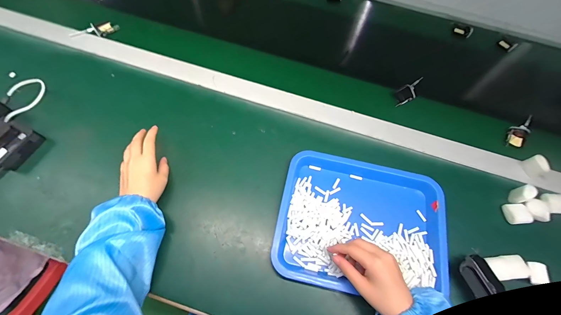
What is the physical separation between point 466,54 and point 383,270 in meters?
0.76

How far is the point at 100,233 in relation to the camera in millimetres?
367

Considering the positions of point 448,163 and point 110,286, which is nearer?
point 110,286

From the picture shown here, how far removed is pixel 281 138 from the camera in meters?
0.55

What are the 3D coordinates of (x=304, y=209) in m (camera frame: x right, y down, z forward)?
(0.043, 0.093, 0.463)

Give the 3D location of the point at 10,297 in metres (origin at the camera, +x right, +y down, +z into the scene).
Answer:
(-0.921, 0.478, 0.886)

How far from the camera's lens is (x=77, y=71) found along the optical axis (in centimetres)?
54.7

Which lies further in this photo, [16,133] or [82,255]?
[16,133]

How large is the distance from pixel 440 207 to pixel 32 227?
709 millimetres

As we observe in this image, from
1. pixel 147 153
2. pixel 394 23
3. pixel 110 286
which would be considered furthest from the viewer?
pixel 394 23

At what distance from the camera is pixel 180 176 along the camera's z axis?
499 mm

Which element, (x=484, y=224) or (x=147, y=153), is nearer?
(x=147, y=153)

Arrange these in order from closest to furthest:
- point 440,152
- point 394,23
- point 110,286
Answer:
point 110,286 < point 440,152 < point 394,23

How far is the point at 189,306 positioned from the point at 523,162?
2.293ft

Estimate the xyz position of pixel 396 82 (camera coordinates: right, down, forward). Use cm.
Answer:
(38.7, -24.9, 86.6)

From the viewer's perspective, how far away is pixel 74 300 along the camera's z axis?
29.9cm

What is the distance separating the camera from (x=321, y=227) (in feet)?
1.49

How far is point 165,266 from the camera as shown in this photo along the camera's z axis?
429 mm

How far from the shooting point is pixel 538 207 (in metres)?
0.49

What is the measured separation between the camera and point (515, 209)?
49.3 cm

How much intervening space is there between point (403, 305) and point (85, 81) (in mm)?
699

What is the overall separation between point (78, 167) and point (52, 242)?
138 mm

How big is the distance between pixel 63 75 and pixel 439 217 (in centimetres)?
79.4
